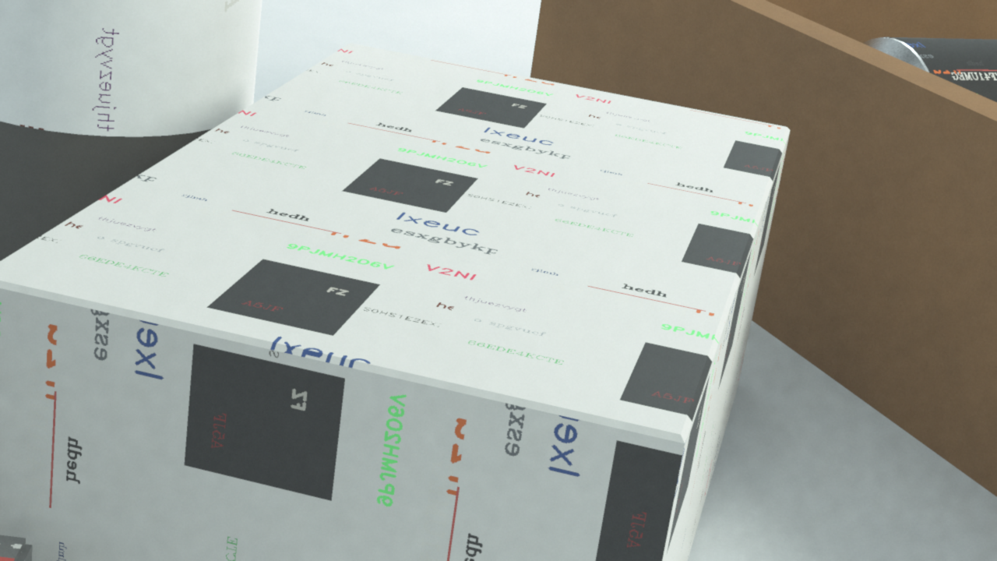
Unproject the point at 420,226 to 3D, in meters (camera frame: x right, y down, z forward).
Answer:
(-0.013, -0.009, 0.290)

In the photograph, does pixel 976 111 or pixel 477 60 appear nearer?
pixel 976 111

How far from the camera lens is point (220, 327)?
0.240m

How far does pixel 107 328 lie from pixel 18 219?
6.34 inches

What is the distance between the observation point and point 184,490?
248 millimetres

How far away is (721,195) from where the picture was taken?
328 millimetres

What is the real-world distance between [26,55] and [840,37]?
19.2cm

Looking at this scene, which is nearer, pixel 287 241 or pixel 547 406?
pixel 547 406

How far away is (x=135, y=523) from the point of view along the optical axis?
0.252 meters

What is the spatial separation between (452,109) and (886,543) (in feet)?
0.407

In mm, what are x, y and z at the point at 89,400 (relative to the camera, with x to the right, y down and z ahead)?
(-58, 17, 247)

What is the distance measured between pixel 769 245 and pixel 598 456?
8.48 inches

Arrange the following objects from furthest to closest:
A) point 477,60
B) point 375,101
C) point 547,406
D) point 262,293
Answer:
point 477,60 > point 375,101 > point 262,293 > point 547,406

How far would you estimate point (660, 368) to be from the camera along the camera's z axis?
0.247 m

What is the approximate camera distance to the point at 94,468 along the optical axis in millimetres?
251

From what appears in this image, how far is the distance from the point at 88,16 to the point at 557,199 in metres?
0.125

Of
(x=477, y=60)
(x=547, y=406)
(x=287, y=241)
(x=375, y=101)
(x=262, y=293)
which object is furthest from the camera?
(x=477, y=60)

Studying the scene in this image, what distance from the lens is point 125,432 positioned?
24.7 centimetres

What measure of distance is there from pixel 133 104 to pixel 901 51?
24.4 centimetres

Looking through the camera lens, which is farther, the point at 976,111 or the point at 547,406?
the point at 976,111

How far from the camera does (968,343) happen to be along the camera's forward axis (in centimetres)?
37.3

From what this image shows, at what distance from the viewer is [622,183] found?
1.073 feet

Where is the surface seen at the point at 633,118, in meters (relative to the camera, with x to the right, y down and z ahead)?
(0.029, -0.035, 0.371)
